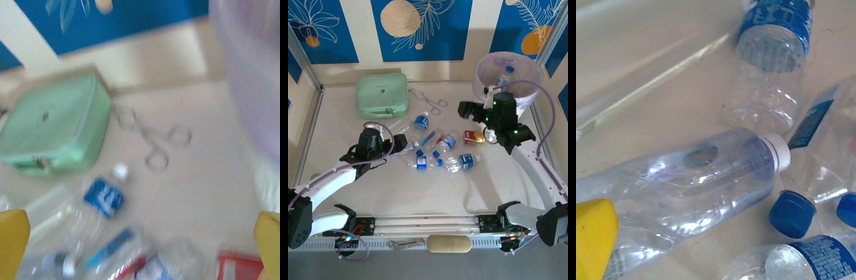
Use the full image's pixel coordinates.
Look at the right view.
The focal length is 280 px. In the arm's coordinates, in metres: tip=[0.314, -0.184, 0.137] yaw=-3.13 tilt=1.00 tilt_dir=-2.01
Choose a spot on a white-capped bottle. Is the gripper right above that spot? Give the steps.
White-capped bottle: at (687, 180)
Spot straight below the gripper: (680, 219)
Gap right in the image: about 0.001 m
Gap up in the image: about 0.021 m
Image right, in the arm's axes = (cos(yaw), sin(yaw)) = (cos(-3.13), sin(-3.13)) = (-1.000, -0.012)
Image up, in the arm's axes = (-sin(yaw), cos(yaw)) = (0.012, -1.000)
Move = gap right * image right + gap up * image up = 0.001 * (-1.000, -0.012) + 0.021 * (0.012, -1.000) = (-0.001, -0.021) m
Goal = tip + move = (0.314, -0.184) + (-0.001, -0.021) = (0.313, -0.205) m
Distance to move = sqrt((-0.001)^2 + (-0.021)^2) = 0.021 m
Lined up (within 0.02 m)? 0.021 >= 0.02, so no
